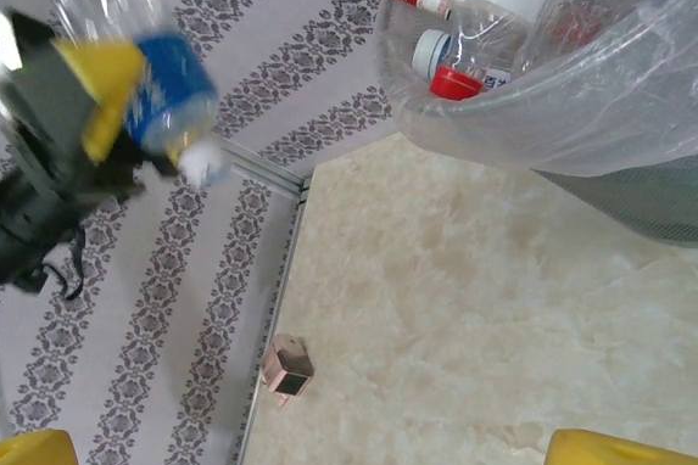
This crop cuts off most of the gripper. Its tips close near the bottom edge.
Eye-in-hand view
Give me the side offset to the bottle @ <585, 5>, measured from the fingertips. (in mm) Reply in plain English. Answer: For the fingers to line up with the bottle @ <585, 5>, the hand should shift 121mm right.
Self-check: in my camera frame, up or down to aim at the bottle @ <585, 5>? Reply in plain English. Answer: For the jaws to point directly at the bottle @ <585, 5>, the camera frame direction is up.
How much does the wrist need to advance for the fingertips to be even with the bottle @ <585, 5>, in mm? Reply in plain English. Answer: The approach-axis offset between the TCP and the bottle @ <585, 5> is 167mm.
